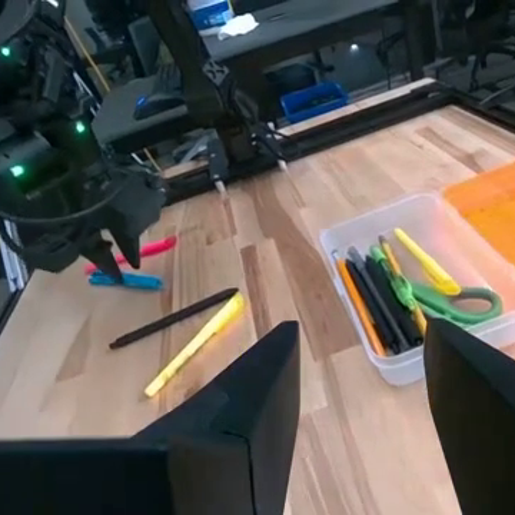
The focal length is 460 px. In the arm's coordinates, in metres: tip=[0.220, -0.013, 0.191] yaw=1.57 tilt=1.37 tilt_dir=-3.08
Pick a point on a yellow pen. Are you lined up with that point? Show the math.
Yellow pen: pixel (232, 308)
Where the gripper would land, going straight down: below the image
Gap right in the image ≈ -0.158 m
Gap up in the image ≈ 0.290 m
Image right, in the arm's axes = (cos(yaw), sin(yaw)) = (cos(1.57), sin(1.57)) = (0.001, 1.000)
Image up, in the arm's axes = (-sin(yaw), cos(yaw)) = (-1.000, 0.001)
Move = gap right × image right + gap up × image up = -0.158 × (0.001, 1.000) + 0.290 × (-1.000, 0.001) = (-0.290, -0.158) m
New position = tip + move = (0.220, -0.013) + (-0.290, -0.158) = (-0.070, -0.171) m
Length of the move = √((-0.290)² + (-0.158)²) = 0.330 m
Lined up (within 0.02 m)? 0.330 ≥ 0.02, so no
